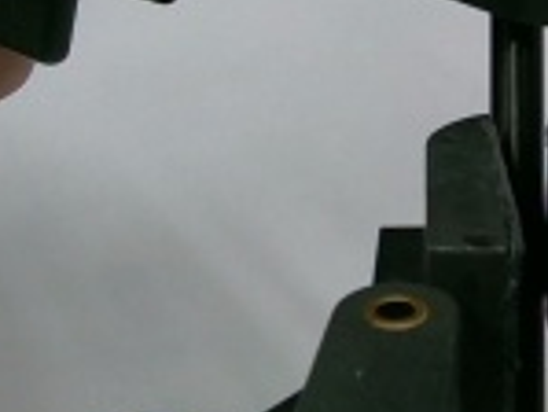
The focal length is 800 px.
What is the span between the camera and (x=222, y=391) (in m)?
0.21

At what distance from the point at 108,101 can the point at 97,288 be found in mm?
104

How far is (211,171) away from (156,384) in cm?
8.8

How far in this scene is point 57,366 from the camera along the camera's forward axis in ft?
0.76

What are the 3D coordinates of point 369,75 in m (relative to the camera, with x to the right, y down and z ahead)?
(0.039, -0.053, 0.320)

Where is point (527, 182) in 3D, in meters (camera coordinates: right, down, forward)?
(0.029, -0.003, 0.088)

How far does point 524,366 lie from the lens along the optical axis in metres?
0.09

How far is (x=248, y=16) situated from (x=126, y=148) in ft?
0.34

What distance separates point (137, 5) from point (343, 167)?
0.17 m

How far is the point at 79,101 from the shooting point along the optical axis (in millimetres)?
333

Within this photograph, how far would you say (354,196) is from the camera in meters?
0.26

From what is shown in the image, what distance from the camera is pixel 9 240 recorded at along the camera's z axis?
0.892ft

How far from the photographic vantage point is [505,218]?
7.5 centimetres

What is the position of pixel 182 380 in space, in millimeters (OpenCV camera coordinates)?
(-22, 44, 219)

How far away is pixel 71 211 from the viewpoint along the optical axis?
0.28 m

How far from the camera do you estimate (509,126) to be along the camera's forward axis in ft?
0.29
